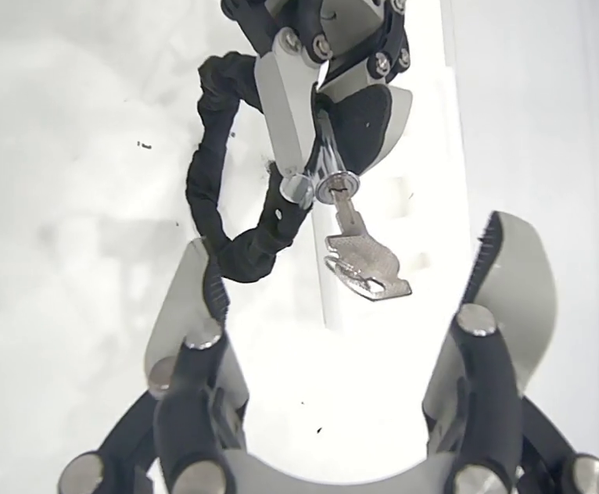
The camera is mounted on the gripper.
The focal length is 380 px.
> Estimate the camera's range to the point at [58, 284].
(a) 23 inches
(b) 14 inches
b
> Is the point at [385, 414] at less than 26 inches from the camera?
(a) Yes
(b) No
a
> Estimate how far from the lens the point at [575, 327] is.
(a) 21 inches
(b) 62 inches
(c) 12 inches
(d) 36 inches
b
